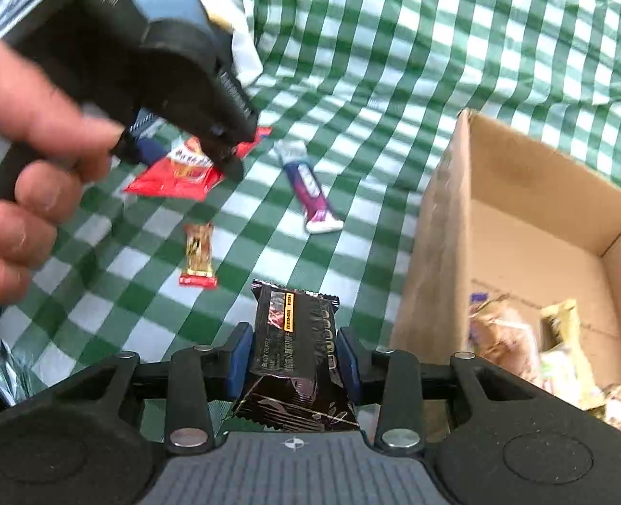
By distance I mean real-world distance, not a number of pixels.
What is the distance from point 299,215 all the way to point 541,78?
1.553 ft

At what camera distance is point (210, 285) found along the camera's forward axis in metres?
0.301

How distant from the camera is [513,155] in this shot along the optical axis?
344 millimetres

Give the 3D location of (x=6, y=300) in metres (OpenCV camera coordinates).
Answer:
(-0.111, 0.018, 0.096)

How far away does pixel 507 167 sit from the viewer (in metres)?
0.357

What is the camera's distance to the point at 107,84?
13.0 cm

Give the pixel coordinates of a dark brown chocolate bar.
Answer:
[294,350]

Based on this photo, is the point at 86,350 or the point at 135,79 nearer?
the point at 135,79

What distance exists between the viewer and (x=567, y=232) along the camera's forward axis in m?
0.376

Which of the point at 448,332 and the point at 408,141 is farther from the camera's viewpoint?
the point at 408,141

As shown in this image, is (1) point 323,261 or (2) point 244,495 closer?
(2) point 244,495

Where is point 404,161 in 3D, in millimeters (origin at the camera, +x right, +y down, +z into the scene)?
(128, -122, 467)

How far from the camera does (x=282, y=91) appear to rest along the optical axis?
530mm

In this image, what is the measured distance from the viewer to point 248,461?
0.051 metres

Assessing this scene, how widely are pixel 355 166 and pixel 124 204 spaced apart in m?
0.277

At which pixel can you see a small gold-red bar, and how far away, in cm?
[198, 256], 31.1 cm

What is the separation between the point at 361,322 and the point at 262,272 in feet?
0.322

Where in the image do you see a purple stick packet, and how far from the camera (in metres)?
(311,188), 0.389 metres

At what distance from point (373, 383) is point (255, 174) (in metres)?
0.350

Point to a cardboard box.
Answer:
(443, 234)

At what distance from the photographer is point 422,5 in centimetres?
46.3
